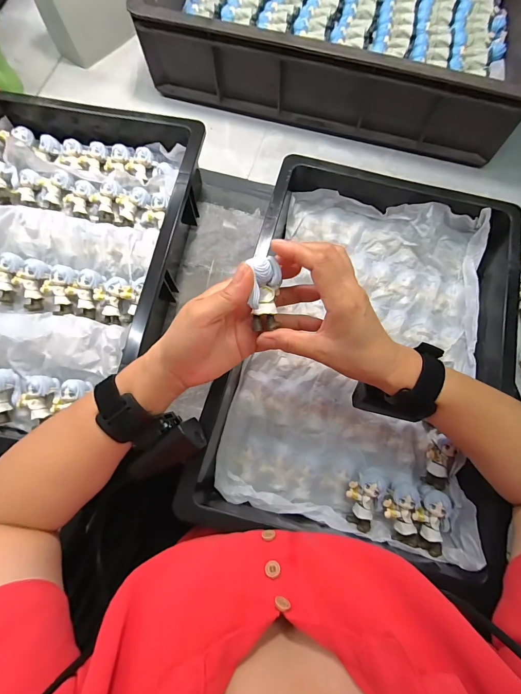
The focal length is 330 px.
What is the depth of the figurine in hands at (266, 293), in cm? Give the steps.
Edge pixels: (263, 256), (268, 331)
Real size: about 6.2 cm
Size in pixels = sqrt((268 - 263)^2 + (331 - 256)^2) = 75 px
Distance from the camera = focal length * real size / size in pixels = 330 * 6.2 / 75 = 27.3 cm
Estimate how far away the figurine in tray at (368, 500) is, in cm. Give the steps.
Edge pixels: (382, 472), (358, 530)
Real size: about 6.6 cm
Size in pixels = sqrt((382 - 358)^2 + (530 - 472)^2) = 63 px
Distance from the camera = focal length * real size / size in pixels = 330 * 6.6 / 63 = 34.6 cm
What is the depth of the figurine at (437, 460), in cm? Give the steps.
Edge pixels: (443, 435), (435, 488)
Real size: about 6.0 cm
Size in pixels = sqrt((443 - 435)^2 + (488 - 435)^2) = 54 px
Distance from the camera = focal length * real size / size in pixels = 330 * 6.0 / 54 = 36.7 cm
